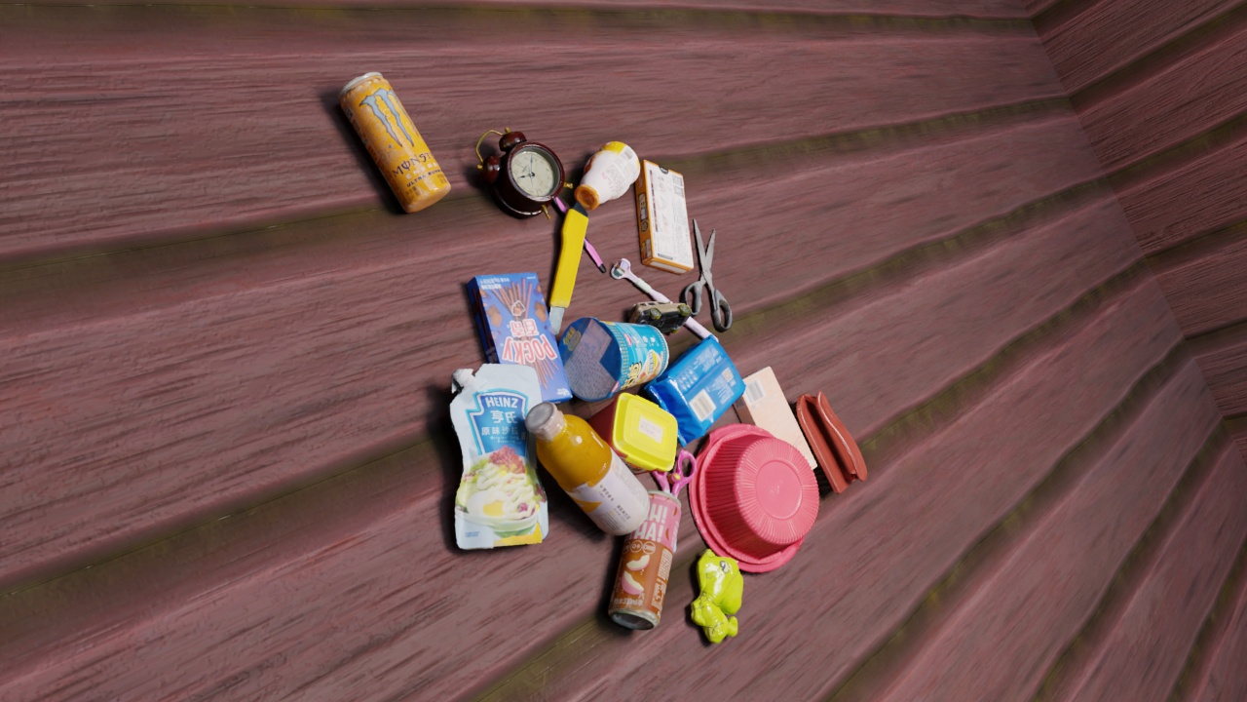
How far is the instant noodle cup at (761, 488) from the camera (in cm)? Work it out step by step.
Endpoints: (751, 424), (751, 573)
Real size ≈ 18.8 cm
Size in pixels = 573 − 424 = 149 px
Focal length ≈ 890 px
Depth = focal length × real size / size in pixels = 890 × 18.8 / 149 = 112.3 cm
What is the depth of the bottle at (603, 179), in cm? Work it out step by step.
Endpoints: (632, 148), (581, 205)
Real size ≈ 10.0 cm
Size in pixels = √((632 − 581)² + (205 − 148)²) = 76 px
Depth = focal length × real size / size in pixels = 890 × 10.0 / 76 = 117.1 cm
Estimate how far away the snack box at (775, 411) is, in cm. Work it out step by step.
Endpoints: (763, 369), (811, 469)
Real size ≈ 15.4 cm
Size in pixels = √((811 − 763)² + (469 − 369)²) = 111 px
Depth = focal length × real size / size in pixels = 890 × 15.4 / 111 = 123.5 cm
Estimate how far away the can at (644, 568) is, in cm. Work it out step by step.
Endpoints: (661, 491), (630, 629)
Real size ≈ 16.0 cm
Size in pixels = √((661 − 630)² + (629 − 491)²) = 141 px
Depth = focal length × real size / size in pixels = 890 × 16.0 / 141 = 101.0 cm
